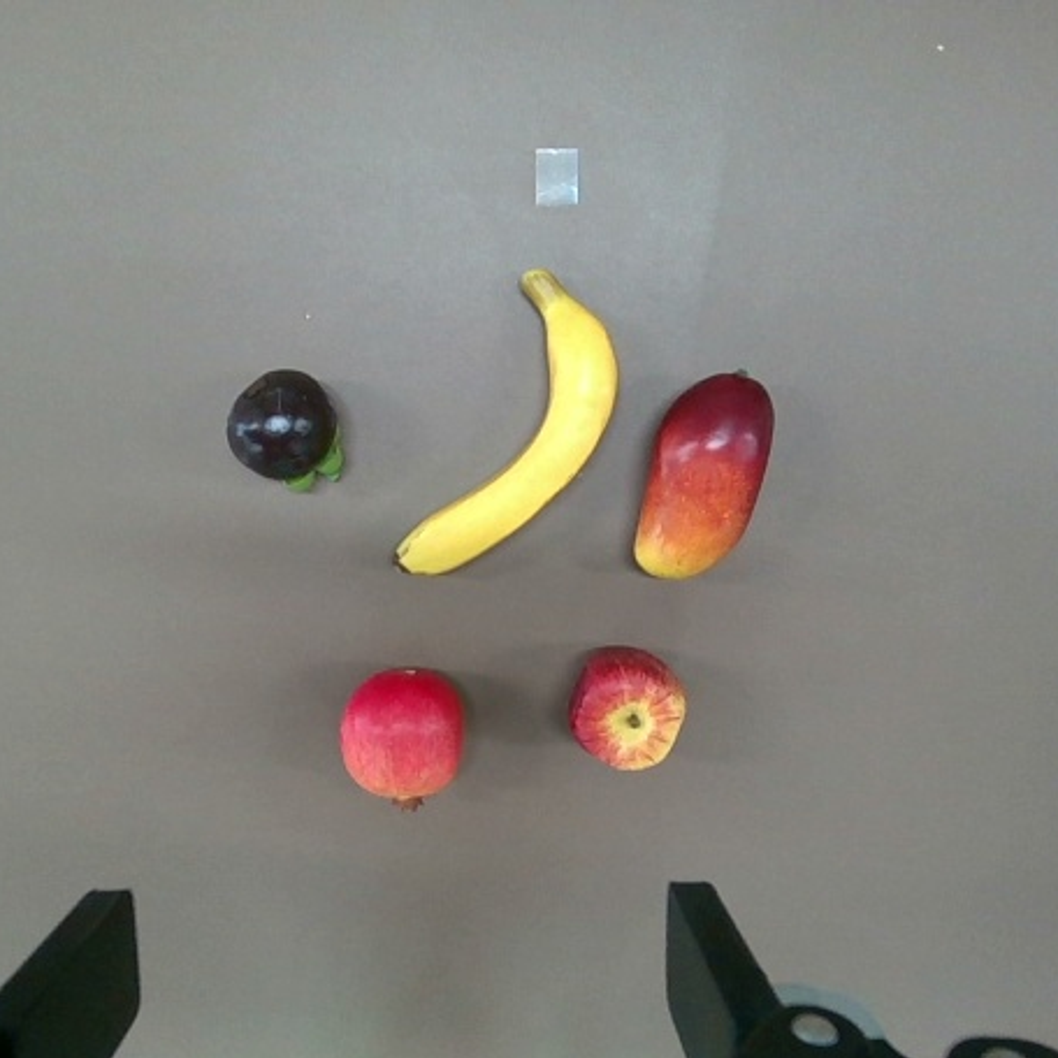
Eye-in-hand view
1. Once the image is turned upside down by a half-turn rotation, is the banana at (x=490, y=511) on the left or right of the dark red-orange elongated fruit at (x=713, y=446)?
Right
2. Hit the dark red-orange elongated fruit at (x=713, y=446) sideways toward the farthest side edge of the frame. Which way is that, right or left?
Left
